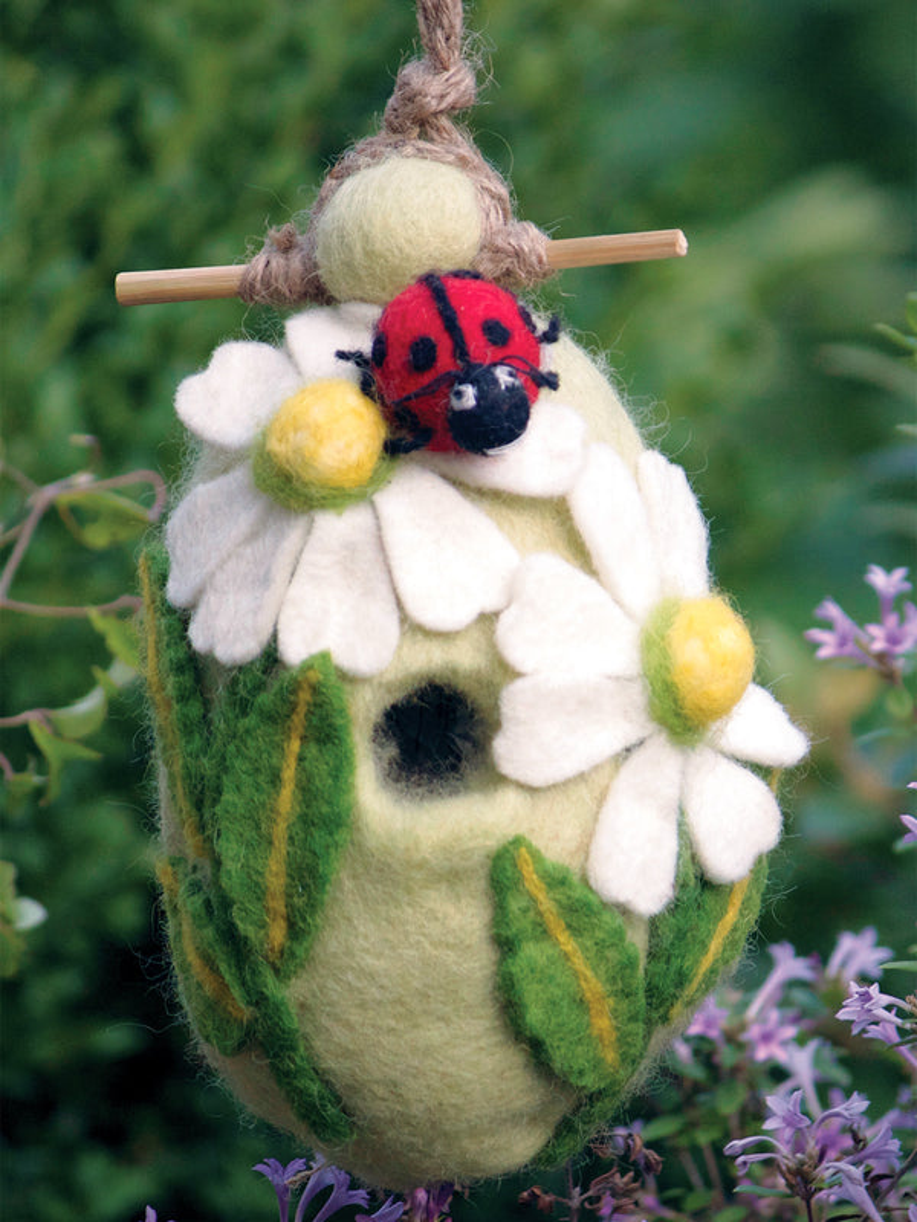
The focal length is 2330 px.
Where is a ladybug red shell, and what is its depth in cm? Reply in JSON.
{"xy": [457, 365], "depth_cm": 55.4}
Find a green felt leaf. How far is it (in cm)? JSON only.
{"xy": [285, 810], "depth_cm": 56.3}
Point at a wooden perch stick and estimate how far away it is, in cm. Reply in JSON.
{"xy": [555, 257], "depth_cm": 60.1}
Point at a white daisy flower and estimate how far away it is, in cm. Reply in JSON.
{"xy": [641, 688], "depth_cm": 57.0}
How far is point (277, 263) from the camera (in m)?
0.609
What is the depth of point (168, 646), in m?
0.598
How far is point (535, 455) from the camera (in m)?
0.572
